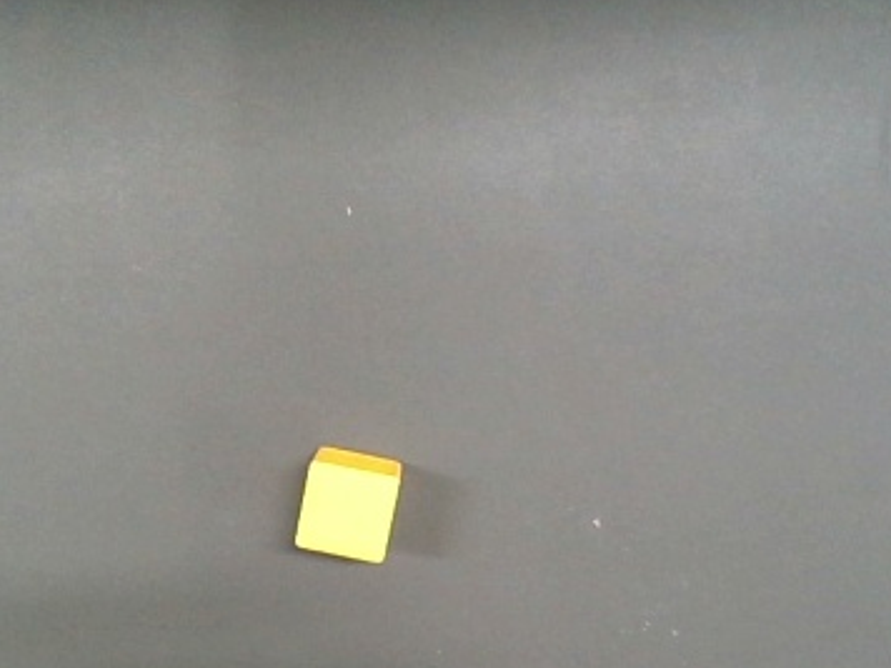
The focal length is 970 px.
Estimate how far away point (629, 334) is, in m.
0.57
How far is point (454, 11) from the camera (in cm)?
53.9
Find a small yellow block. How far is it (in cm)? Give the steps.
Pixel: (351, 494)
Endpoints: (339, 556), (359, 453)
Size in pixels = sqrt((359 - 339)^2 + (556 - 453)^2) = 105 px
Real size: about 5.9 cm
Depth = focal length * real size / size in pixels = 970 * 5.9 / 105 = 54.5 cm
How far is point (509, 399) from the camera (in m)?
0.57
